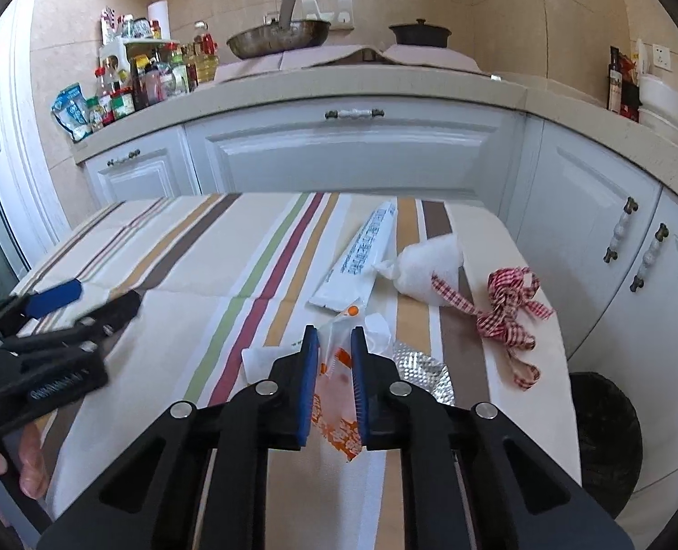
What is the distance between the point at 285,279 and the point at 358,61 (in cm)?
53.2

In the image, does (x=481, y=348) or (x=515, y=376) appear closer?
(x=515, y=376)

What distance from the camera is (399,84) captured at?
45.4 cm

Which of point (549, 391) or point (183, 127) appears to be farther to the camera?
point (183, 127)

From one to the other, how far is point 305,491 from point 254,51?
2.929 feet

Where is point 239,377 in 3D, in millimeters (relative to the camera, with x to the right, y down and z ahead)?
(-64, 67, 165)

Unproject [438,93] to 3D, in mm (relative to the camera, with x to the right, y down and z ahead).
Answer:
(205, -371, 459)

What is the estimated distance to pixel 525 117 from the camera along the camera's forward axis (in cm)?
47.5

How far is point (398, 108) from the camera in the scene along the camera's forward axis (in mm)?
499

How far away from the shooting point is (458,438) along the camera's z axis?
63mm

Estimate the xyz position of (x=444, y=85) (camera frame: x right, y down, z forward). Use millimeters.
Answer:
(219, -386, 445)

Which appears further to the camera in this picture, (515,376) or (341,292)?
(341,292)

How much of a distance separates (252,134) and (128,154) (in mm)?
346

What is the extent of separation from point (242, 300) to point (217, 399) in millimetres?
89

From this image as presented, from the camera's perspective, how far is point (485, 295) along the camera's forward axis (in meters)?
0.209

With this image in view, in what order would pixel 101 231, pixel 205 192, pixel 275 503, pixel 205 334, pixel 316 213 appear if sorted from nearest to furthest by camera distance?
pixel 275 503, pixel 205 334, pixel 316 213, pixel 101 231, pixel 205 192

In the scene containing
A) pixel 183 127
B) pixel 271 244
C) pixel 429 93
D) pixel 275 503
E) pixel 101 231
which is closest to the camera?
pixel 275 503

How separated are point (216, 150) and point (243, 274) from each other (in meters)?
0.467

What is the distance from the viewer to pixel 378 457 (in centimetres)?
12.4

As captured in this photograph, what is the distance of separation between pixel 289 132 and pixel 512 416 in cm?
60.7

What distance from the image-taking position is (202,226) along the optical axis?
0.329 m

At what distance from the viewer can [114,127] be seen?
1.524 ft

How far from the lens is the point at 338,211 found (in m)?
0.332
